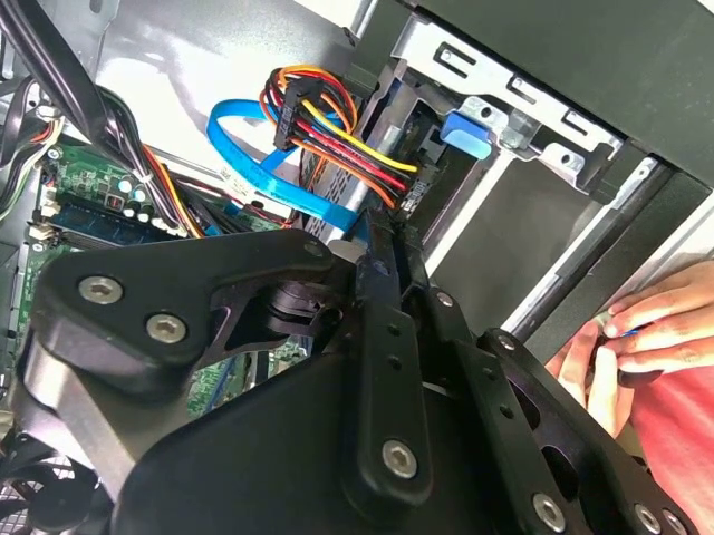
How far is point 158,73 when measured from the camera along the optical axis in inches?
10.50

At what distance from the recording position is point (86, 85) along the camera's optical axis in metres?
0.159

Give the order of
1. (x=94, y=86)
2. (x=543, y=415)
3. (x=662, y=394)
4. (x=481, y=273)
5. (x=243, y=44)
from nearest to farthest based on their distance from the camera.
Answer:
1. (x=543, y=415)
2. (x=94, y=86)
3. (x=481, y=273)
4. (x=243, y=44)
5. (x=662, y=394)

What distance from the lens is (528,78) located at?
12.6cm

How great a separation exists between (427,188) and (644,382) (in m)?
0.371

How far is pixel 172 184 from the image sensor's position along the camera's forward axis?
23.9 centimetres

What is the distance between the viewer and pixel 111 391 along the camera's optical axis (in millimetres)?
69

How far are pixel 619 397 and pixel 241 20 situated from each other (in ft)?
1.519

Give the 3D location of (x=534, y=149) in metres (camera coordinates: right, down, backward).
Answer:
(0.062, -0.040, -0.153)

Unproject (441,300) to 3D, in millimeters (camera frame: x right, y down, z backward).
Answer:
(25, 10, -126)

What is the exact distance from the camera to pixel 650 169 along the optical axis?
0.488 feet

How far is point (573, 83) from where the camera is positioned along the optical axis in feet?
0.408

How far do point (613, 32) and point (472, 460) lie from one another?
0.116 m

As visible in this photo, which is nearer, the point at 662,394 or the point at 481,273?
the point at 481,273

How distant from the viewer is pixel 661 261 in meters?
0.399

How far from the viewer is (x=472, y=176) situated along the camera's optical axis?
161 millimetres

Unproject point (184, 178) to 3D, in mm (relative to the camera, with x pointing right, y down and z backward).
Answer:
(-108, -54, -278)

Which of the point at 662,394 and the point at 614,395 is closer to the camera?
the point at 614,395

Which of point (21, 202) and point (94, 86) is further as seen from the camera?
point (21, 202)

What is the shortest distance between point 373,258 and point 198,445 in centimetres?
7.6

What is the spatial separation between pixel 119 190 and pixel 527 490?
29.2 cm

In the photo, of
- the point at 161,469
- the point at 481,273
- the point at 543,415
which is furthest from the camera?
the point at 481,273

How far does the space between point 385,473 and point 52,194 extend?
0.985ft
